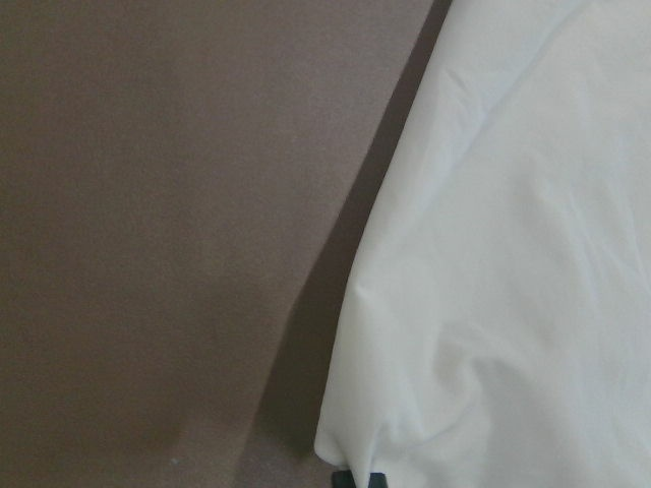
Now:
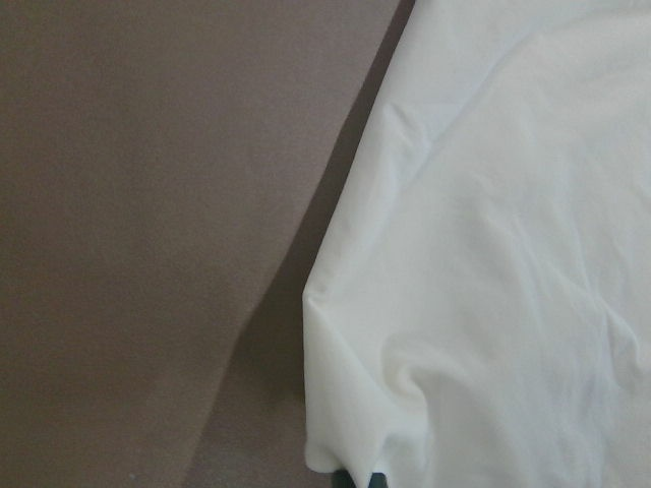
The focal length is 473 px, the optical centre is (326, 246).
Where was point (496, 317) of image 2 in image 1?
[551, 300]
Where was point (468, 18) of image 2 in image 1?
out of view
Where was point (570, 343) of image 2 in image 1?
[625, 329]
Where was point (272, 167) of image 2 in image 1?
[323, 134]
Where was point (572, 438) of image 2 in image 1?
[626, 430]
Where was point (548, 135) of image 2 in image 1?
[604, 109]
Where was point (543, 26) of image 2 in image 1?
out of view
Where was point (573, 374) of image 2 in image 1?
[628, 362]
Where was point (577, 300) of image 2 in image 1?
[632, 284]
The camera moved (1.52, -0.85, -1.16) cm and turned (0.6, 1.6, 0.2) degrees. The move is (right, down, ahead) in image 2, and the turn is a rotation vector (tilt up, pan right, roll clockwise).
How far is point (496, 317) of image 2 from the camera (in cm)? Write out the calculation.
In image 1: (551, 300)
Lens distortion: small
With the camera's turn undone = (551, 300) rotated by (-0.6, -1.6, -0.2) degrees = (535, 304)
Shift in x = 535 - 496 = 39 px
Pixels from centre = 535 - 326 = 209 px
Depth = (focal length × move right - pixels from centre × move ahead) / shift = (473 × 1.52 - 209 × (-1.16)) / 39 = (718.96 - (-242.44)) / 39 = 961.4 / 39 = 24.7 cm
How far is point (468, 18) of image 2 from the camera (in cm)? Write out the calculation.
In image 1: out of view, so can't triangulate
Estimated depth ≈ 24.7 cm
